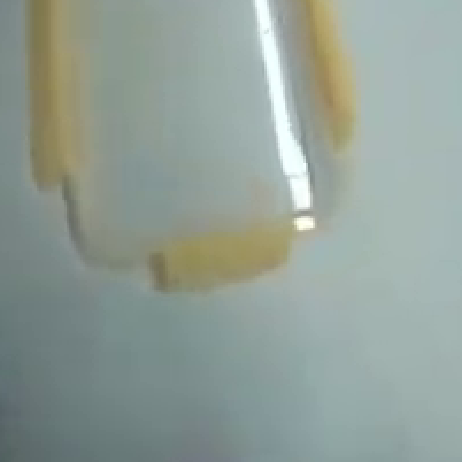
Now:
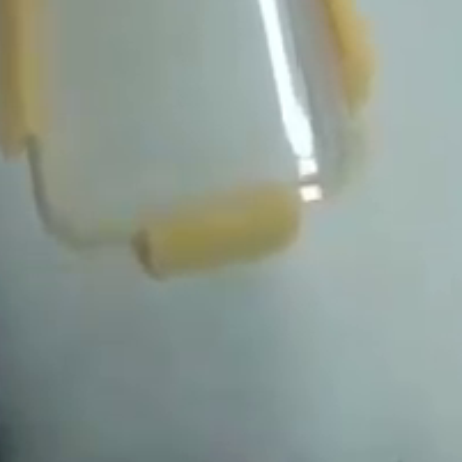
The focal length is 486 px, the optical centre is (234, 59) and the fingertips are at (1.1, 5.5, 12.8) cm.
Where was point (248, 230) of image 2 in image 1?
[247, 252]
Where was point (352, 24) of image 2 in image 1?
[341, 77]
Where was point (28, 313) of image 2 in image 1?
[36, 319]
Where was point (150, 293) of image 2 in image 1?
[157, 304]
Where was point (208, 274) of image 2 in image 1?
[210, 290]
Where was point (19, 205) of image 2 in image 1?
[53, 232]
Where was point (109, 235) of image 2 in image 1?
[130, 257]
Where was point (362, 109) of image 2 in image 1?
[347, 147]
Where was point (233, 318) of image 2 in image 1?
[232, 327]
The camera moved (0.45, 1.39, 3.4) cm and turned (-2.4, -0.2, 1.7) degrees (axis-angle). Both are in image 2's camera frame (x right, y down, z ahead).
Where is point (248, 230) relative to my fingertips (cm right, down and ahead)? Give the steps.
In image 1: (247, 252)
Lens distortion: too large to triangulate
Depth by eye ≈ 18.8 cm
Right of the camera ≈ 0.6 cm
Down from the camera ≈ 7.0 cm
From the fingertips = (right, down, depth) - fingertips = (0.6, 7.0, 18.8) - (1.1, 5.5, 12.8) = (-0.5, 1.5, 6.0) cm
If I closed now, would that point be between the fingertips? no
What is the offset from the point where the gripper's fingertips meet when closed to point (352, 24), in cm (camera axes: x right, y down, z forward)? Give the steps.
In image 1: (341, 77)
Lens distortion: too large to triangulate
Depth by eye ≈ 22.7 cm
Right of the camera ≈ 5.7 cm
Down from the camera ≈ -1.7 cm
From the fingertips = (right, down, depth) - fingertips = (5.7, -1.7, 22.7) - (1.1, 5.5, 12.8) = (4.6, -7.2, 9.9) cm
If I closed now, would that point be between the fingertips? no
